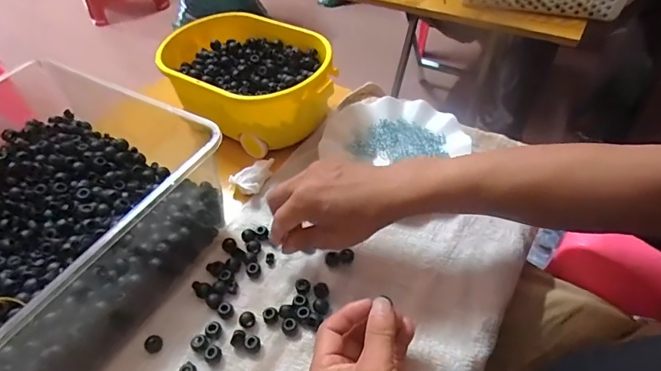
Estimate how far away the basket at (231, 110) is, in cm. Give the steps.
Edge pixels: (156, 67), (335, 68)
Actual span: about 24.4 cm
Span in pixels = sqrt((335 - 156)^2 + (68 - 67)^2) = 179 px
Focal length: about 430 px
Depth = focal length * actual span / span in pixels = 430 * 24.4 / 179 = 58.6 cm
